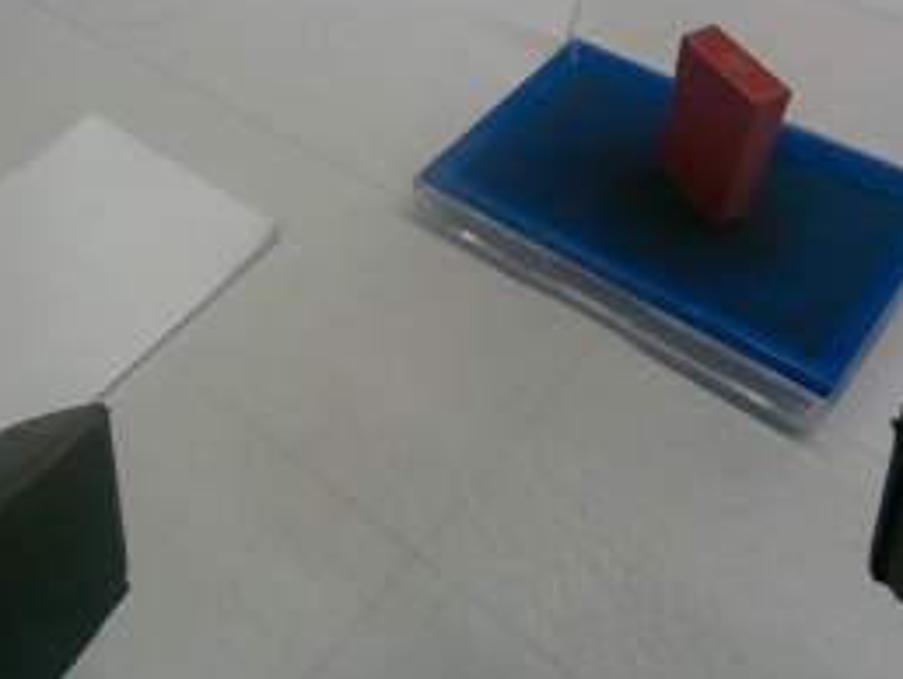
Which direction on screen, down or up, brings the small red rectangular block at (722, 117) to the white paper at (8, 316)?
down
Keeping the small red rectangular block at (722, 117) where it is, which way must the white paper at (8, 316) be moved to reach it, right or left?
right
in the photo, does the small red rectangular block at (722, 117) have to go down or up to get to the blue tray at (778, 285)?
down
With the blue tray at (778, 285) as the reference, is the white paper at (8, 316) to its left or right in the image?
left
